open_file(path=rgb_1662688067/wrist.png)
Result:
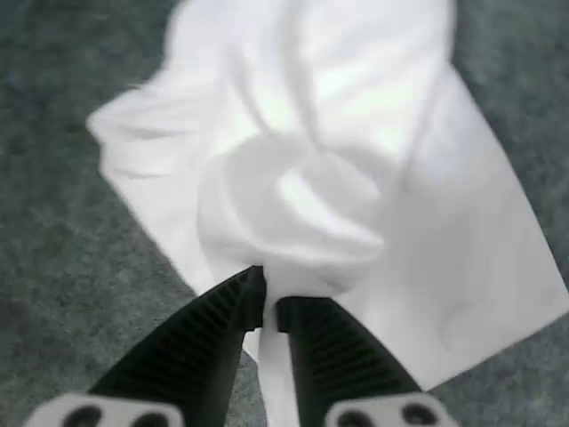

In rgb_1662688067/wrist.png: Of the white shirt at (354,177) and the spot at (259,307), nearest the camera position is the spot at (259,307).
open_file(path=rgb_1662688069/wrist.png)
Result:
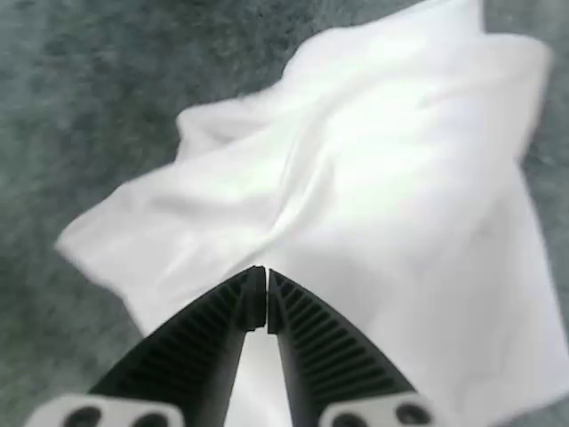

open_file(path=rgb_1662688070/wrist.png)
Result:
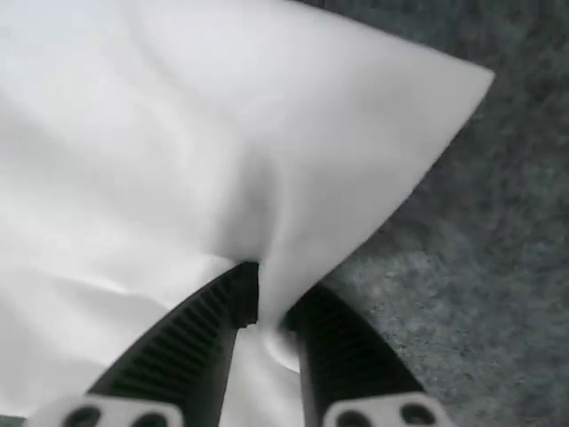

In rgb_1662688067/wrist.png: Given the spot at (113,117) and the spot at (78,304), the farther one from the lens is the spot at (78,304).
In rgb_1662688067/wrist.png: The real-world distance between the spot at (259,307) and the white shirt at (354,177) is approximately 61 mm.
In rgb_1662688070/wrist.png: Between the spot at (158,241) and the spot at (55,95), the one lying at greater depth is the spot at (158,241).
